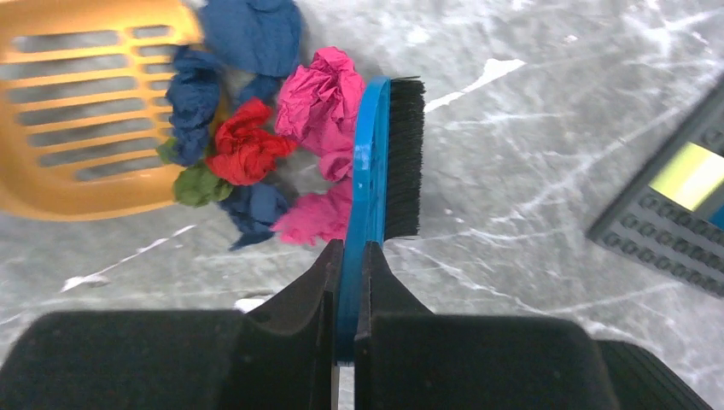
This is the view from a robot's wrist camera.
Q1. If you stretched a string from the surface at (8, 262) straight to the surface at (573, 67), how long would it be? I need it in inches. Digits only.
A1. 14.5

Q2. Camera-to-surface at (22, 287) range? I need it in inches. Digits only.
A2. 9.7

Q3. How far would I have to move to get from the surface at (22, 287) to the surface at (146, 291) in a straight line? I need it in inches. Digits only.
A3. 3.1

